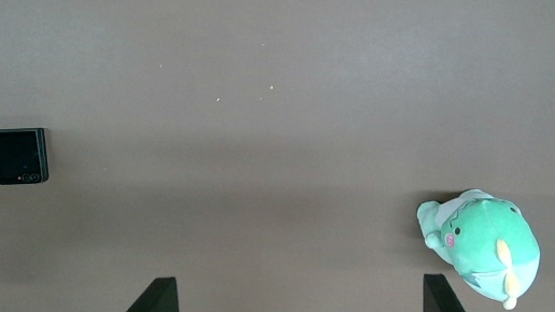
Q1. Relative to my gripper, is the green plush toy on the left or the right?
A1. Right, no doubt.

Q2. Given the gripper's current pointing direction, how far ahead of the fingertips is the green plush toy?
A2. 28 cm or so.

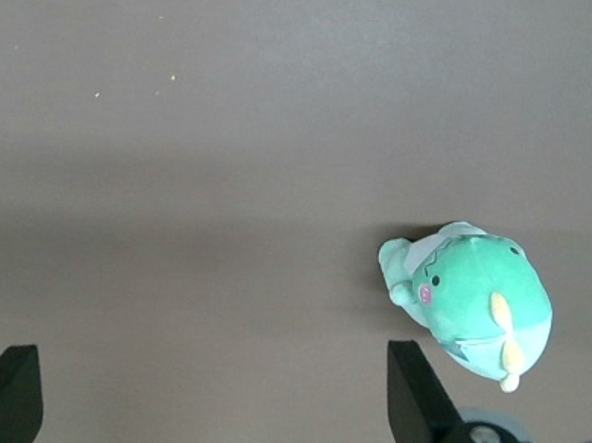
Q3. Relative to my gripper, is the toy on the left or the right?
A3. Right, no doubt.

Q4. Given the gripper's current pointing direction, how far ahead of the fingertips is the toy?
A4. 28 cm or so.

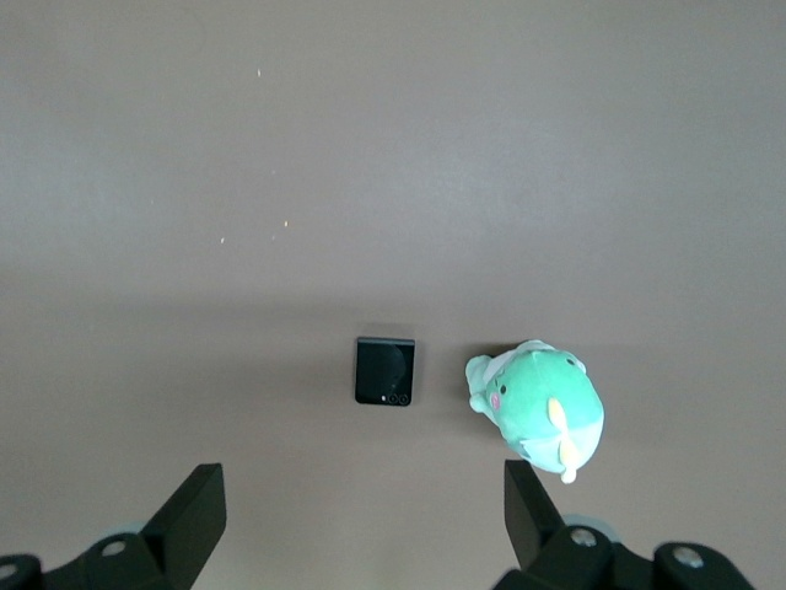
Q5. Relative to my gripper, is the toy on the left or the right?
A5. Right, no doubt.

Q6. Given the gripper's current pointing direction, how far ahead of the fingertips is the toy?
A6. 25 cm or so.

